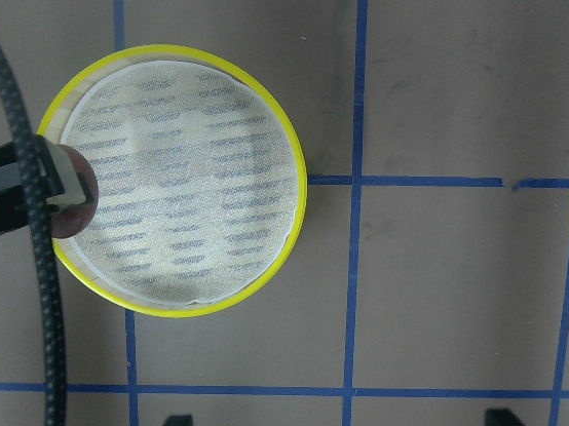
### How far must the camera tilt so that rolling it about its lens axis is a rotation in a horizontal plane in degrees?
7°

